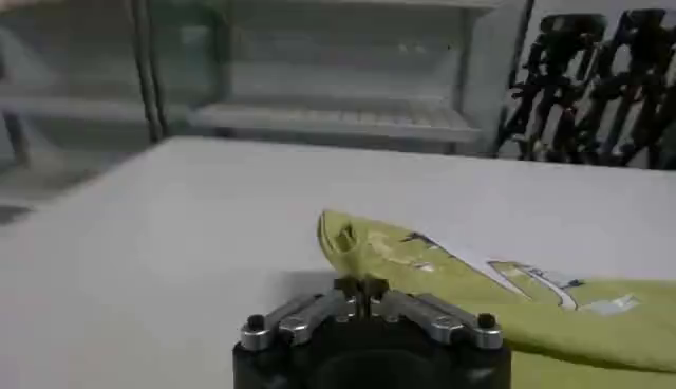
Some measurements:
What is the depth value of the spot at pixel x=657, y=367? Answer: 228 millimetres
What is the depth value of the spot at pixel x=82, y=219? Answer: 375 millimetres
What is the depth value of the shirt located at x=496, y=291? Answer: 284 millimetres
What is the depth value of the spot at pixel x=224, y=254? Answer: 329 millimetres
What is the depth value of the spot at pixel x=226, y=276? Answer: 301 millimetres
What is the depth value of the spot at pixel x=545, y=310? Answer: 260 millimetres
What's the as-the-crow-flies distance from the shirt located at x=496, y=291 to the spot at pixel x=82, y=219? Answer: 420 millimetres
